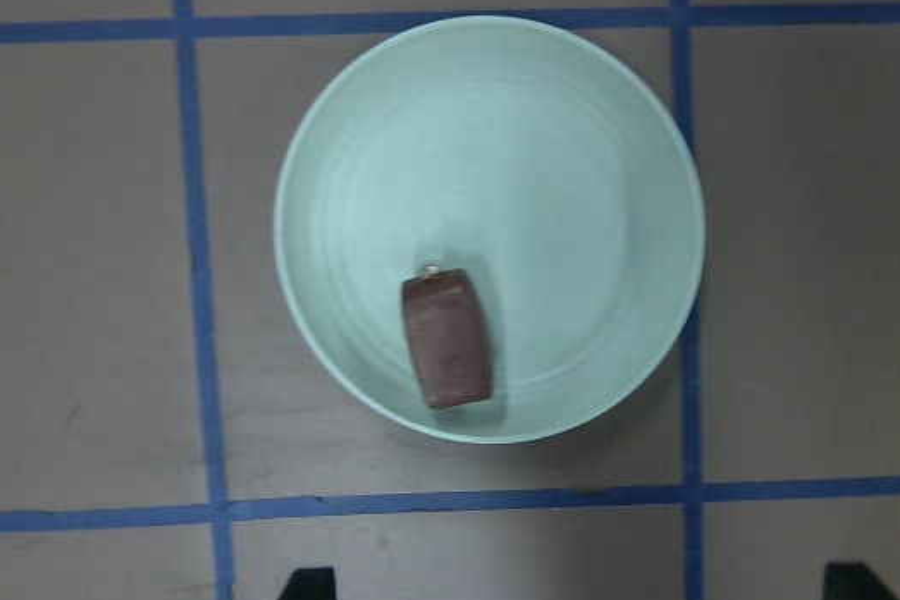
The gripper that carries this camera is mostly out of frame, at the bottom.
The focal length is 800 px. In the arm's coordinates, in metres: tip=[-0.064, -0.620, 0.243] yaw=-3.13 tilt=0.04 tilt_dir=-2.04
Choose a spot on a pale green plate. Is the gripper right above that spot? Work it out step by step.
Pale green plate: at (494, 148)
Going straight down, the gripper lands at: (528, 380)
Gap right in the picture ≈ -0.016 m
Gap up in the picture ≈ 0.116 m
Picture right, in the arm's axes = (cos(yaw), sin(yaw)) = (cos(-3.13), sin(-3.13)) = (-1.000, -0.012)
Picture up, in the arm's axes = (-sin(yaw), cos(yaw)) = (0.012, -1.000)
Move = gap right × picture right + gap up × picture up = -0.016 × (-1.000, -0.012) + 0.116 × (0.012, -1.000) = (0.017, -0.116) m
New position = tip + move = (-0.064, -0.620) + (0.017, -0.116) = (-0.047, -0.736) m
Distance to move = √(0.017² + (-0.116)²) = 0.117 m
Lined up (within 0.02 m)? 0.117 ≥ 0.02, so no
